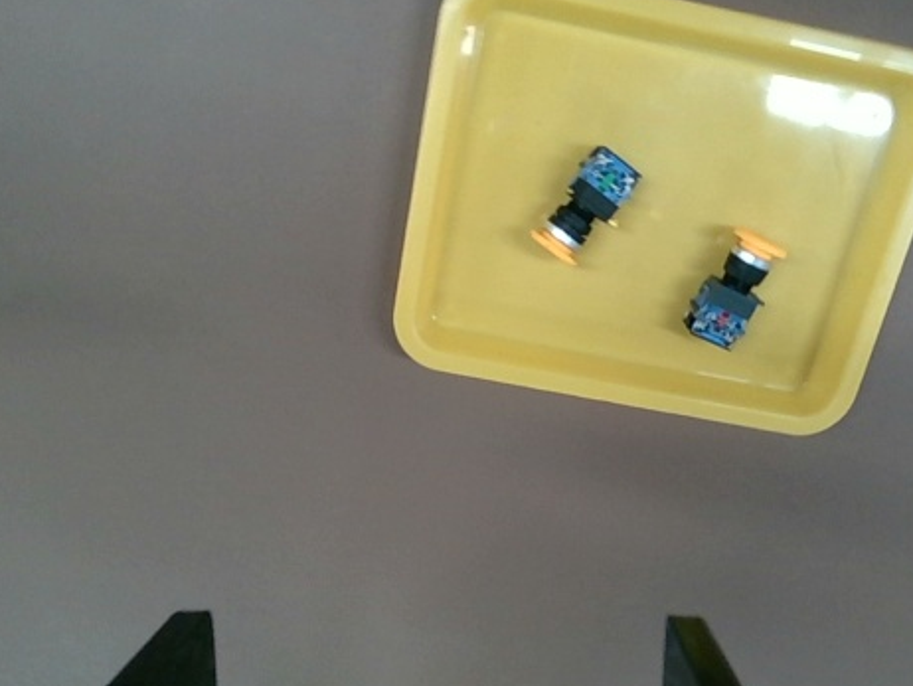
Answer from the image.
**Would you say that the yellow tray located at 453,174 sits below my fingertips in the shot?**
no

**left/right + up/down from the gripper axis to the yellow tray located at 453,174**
left 0.6 in, then up 5.5 in

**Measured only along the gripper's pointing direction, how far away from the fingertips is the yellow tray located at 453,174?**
about 14.9 in

